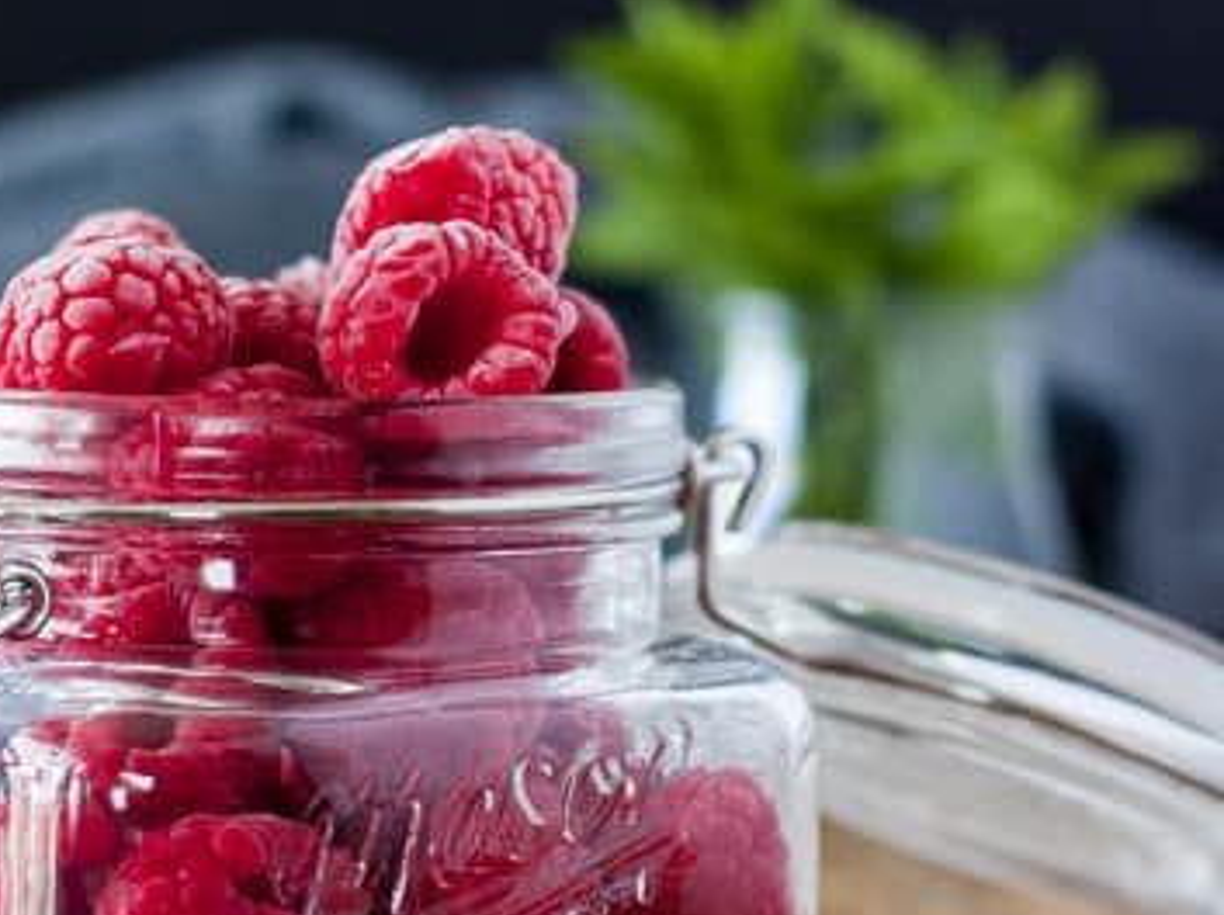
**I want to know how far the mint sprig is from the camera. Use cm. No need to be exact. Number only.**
76

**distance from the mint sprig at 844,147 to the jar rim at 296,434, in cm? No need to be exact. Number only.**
38

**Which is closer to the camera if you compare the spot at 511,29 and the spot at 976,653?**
spot at 976,653

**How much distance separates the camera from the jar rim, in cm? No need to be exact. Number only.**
40

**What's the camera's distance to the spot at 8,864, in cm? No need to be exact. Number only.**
40

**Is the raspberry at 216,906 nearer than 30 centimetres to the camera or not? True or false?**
false

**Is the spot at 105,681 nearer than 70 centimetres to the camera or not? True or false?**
true

